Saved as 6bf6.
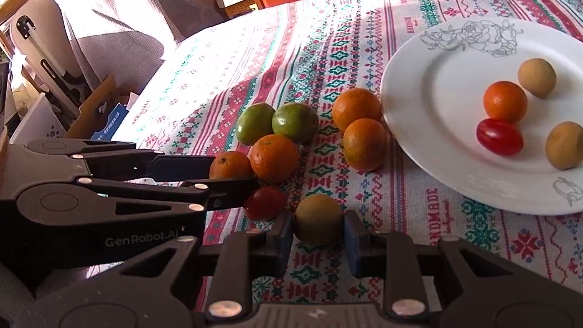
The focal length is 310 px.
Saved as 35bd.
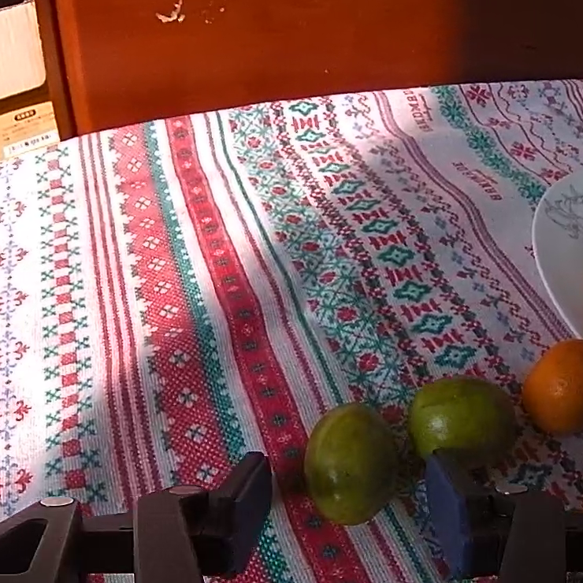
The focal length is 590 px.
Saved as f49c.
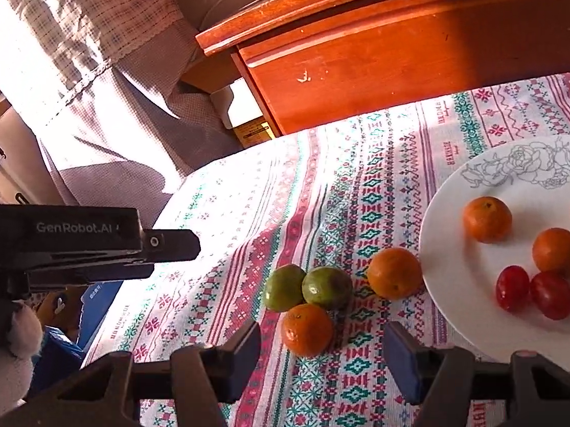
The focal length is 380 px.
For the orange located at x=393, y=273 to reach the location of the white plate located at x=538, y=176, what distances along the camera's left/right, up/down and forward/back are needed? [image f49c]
12.2 cm right; 6.8 cm up; 2.9 cm forward
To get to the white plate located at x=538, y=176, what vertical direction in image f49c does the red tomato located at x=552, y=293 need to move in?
up
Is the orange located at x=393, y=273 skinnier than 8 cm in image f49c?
yes
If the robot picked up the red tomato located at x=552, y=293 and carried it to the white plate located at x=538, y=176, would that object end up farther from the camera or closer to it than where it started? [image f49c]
farther
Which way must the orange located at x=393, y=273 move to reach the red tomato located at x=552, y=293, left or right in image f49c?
right
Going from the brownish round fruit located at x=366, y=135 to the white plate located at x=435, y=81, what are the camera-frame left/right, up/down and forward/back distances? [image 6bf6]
6.2 cm right; 4.3 cm up; 4.4 cm forward
